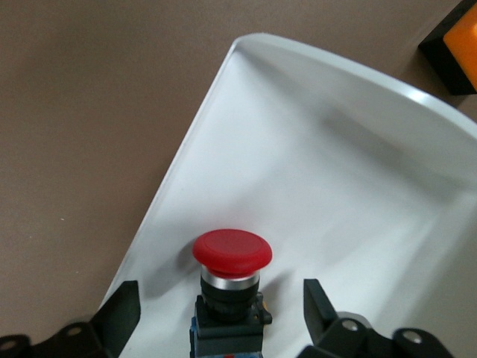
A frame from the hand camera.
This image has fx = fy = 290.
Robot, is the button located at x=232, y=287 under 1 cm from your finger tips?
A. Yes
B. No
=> B
